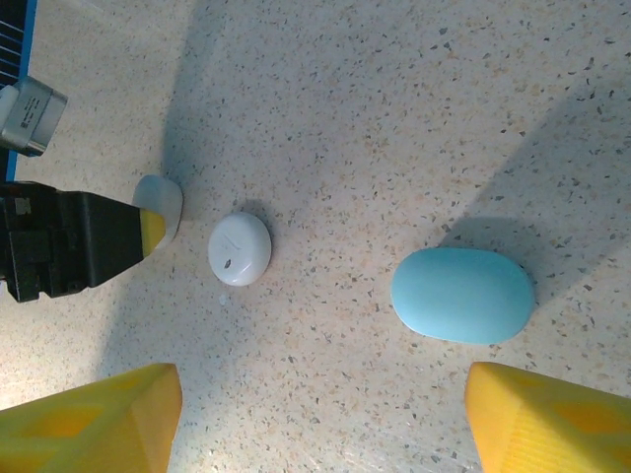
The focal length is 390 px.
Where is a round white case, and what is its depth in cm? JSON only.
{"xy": [240, 248], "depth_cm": 24.7}
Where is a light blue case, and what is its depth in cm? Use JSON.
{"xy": [463, 294], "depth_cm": 16.2}
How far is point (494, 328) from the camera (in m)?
0.15
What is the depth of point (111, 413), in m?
0.07
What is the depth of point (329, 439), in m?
0.22
